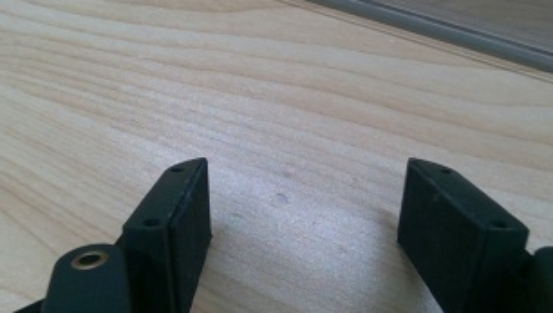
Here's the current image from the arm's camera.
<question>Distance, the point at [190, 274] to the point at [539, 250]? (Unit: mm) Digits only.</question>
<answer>64</answer>
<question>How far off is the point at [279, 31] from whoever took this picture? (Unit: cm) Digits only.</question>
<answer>15.4</answer>
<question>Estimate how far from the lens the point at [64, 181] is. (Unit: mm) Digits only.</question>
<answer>120</answer>
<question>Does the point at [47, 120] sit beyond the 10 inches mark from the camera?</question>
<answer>No.</answer>
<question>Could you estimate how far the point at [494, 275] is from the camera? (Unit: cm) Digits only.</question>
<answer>6.9</answer>
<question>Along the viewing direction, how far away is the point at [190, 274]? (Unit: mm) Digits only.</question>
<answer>77</answer>
